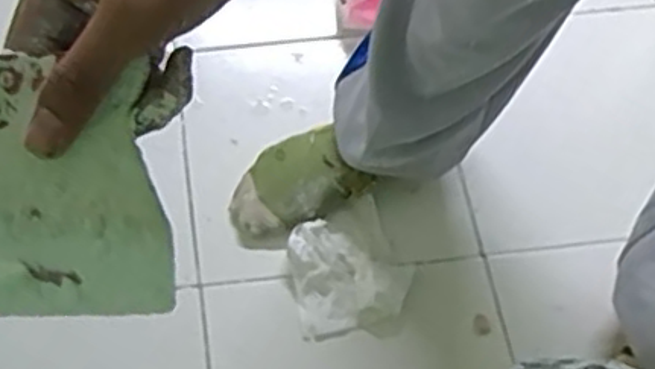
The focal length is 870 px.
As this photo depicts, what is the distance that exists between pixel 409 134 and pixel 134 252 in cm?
55.4

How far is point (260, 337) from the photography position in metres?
0.872

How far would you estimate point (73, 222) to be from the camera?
0.331 metres

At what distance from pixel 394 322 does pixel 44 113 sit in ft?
2.081

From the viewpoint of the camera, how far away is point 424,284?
92.1cm

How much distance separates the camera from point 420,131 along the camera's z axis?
33.96 inches

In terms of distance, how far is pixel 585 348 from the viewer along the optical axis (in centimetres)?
91.8

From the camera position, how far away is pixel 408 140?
86.8 centimetres

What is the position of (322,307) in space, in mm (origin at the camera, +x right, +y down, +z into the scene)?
(-6, 126, 894)

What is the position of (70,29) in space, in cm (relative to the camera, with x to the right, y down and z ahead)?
(-10.0, -6.0, 32.8)

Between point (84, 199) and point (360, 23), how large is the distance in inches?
30.12

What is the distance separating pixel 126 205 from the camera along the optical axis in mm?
333

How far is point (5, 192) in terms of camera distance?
12.86 inches

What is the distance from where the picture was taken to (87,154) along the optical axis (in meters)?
0.328

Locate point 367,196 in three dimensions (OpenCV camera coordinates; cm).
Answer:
(4.1, 1.3, 95.0)

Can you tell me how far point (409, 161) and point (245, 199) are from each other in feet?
0.588
